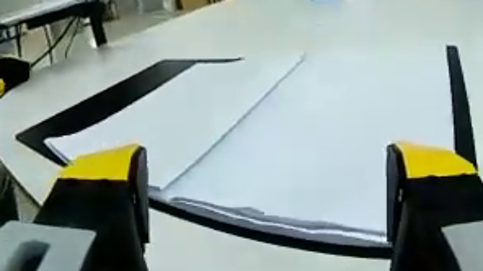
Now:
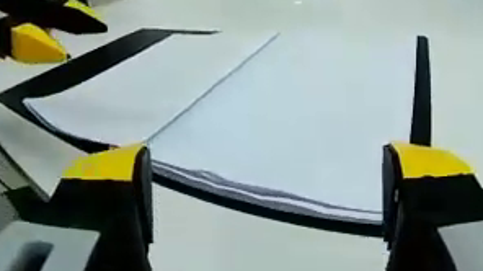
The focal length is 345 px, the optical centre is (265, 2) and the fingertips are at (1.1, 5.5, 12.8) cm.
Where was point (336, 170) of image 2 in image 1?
[369, 195]
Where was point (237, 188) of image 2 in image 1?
[280, 223]
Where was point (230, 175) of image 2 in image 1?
[271, 210]
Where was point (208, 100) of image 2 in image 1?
[239, 130]
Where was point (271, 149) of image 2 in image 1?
[311, 178]
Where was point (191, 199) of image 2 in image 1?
[232, 237]
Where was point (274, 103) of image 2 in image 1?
[308, 128]
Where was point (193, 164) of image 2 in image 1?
[233, 201]
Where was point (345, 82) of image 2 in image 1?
[377, 99]
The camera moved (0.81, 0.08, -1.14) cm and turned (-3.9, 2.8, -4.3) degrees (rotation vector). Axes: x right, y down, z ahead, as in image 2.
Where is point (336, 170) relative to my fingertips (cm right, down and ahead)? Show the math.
Same point in image 1: (369, 195)
Lens distortion: too large to triangulate
Depth ~ 19.1 cm
Right of the camera ~ 4.4 cm
Down from the camera ~ 10.4 cm
From the fingertips = (right, down, depth) - fingertips = (4.4, 10.4, 19.1) - (1.1, 5.5, 12.8) = (3.3, 4.9, 6.3) cm
Would closing now pinch that exact spot? no
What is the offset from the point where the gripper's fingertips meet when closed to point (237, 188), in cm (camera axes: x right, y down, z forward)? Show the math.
Same point in image 1: (280, 223)
Lens distortion: too large to triangulate
Depth ~ 18.2 cm
Right of the camera ~ -1.7 cm
Down from the camera ~ 11.0 cm
From the fingertips = (right, down, depth) - fingertips = (-1.7, 11.0, 18.2) - (1.1, 5.5, 12.8) = (-2.8, 5.5, 5.4) cm
Would closing now pinch that exact spot? no
